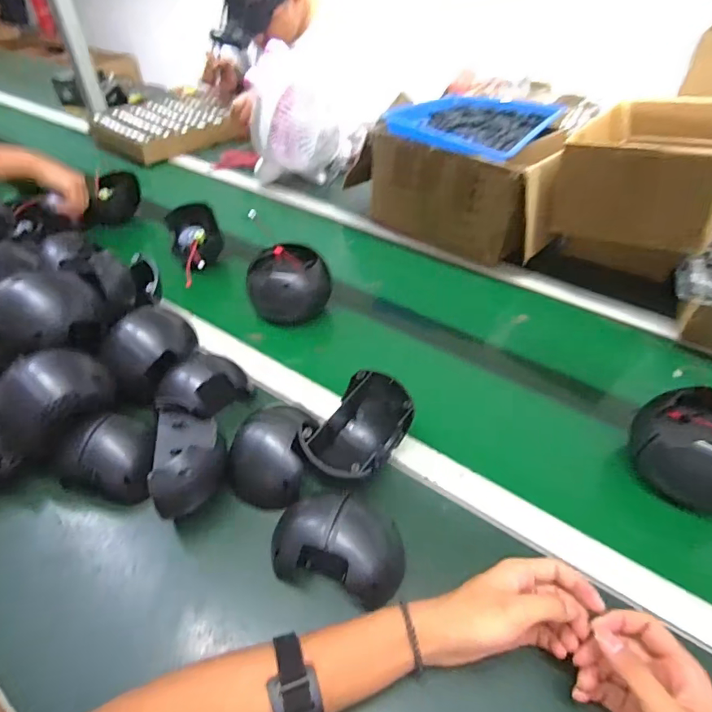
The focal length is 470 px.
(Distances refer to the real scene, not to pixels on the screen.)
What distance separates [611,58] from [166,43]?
6.321ft

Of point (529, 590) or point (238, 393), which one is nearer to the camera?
point (529, 590)

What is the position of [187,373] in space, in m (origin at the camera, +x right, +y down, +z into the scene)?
(-0.219, 0.026, 0.596)

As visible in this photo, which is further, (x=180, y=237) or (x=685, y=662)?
(x=180, y=237)

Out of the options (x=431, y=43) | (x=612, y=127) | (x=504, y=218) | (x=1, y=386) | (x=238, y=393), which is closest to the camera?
(x=1, y=386)

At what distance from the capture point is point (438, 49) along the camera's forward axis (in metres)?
2.18

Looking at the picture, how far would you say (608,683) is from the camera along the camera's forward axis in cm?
36.9

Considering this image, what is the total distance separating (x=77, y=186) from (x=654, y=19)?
2.00 m

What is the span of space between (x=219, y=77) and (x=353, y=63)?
3.472 feet

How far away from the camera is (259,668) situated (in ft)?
1.13

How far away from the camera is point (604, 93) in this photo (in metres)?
2.01

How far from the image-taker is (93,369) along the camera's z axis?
553 millimetres

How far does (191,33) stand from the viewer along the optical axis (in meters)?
2.27

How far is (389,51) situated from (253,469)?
2.27 meters

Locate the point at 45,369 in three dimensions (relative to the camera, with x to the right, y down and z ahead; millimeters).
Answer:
(-352, 18, 514)

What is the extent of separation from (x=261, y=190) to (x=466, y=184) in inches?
19.75

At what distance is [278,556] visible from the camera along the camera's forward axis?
43.0 cm

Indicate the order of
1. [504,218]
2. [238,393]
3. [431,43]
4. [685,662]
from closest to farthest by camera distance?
[685,662] → [238,393] → [504,218] → [431,43]

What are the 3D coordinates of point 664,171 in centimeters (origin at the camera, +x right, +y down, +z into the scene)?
(41.4, -24.4, 67.1)

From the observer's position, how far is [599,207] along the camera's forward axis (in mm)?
778

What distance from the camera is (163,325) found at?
62.4cm

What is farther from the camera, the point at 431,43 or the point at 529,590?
the point at 431,43

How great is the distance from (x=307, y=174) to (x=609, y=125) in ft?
2.03
